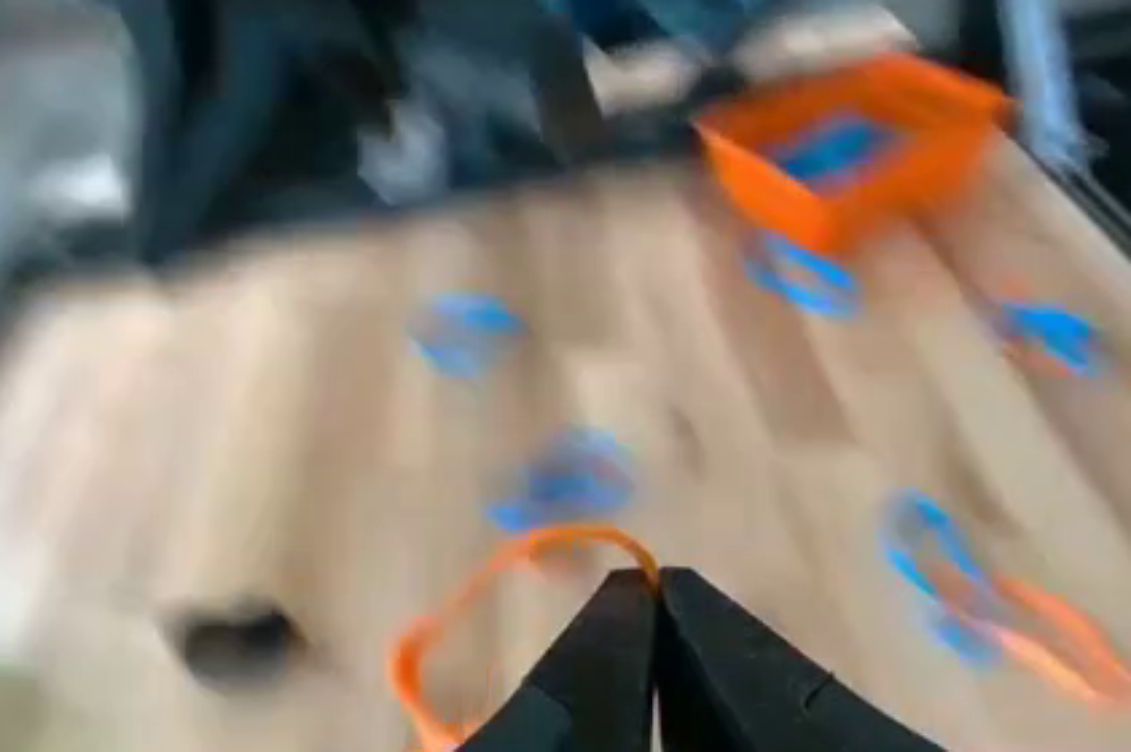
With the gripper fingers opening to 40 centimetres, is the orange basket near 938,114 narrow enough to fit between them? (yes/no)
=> yes
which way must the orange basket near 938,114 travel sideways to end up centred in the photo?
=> left
